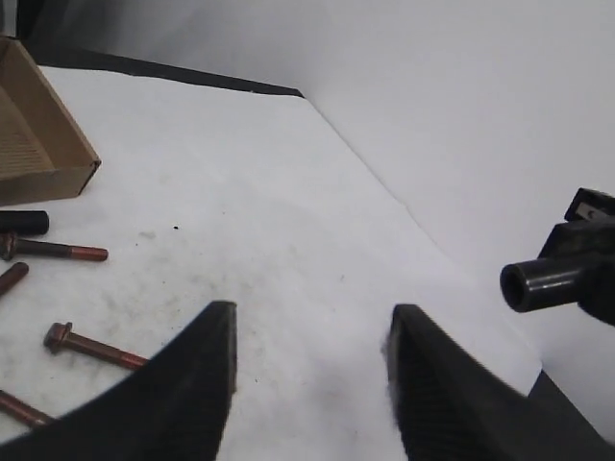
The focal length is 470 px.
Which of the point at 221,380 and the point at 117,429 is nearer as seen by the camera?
the point at 117,429

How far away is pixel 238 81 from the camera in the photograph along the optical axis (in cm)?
77.8

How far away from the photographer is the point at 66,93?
480 millimetres

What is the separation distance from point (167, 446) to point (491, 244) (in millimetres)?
746

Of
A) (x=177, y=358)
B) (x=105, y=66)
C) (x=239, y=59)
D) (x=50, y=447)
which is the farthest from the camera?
(x=239, y=59)

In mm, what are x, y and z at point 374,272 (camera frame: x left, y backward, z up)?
(-84, -603, -79)

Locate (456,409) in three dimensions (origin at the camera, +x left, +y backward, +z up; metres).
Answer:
(-0.024, -0.078, -0.033)

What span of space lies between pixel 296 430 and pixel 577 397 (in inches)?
21.27

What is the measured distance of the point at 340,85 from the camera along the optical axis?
34.22 inches

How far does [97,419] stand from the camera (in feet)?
0.22

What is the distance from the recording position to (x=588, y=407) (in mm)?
698

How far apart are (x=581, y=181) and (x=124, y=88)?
612 mm

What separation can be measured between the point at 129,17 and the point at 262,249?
93.2 cm

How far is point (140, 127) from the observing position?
0.52 metres

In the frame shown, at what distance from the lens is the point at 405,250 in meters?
0.70

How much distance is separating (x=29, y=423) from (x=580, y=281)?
27.6 cm

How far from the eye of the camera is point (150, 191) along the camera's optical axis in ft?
1.48

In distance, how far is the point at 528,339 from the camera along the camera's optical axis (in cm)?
73.5

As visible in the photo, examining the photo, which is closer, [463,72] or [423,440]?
[423,440]

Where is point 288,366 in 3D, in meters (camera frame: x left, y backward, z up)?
(0.017, -0.405, -0.133)

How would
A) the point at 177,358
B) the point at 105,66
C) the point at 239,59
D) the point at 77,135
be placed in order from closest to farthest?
the point at 177,358
the point at 77,135
the point at 105,66
the point at 239,59

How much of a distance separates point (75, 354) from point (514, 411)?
0.30 metres

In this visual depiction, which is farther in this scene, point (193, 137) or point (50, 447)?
point (193, 137)
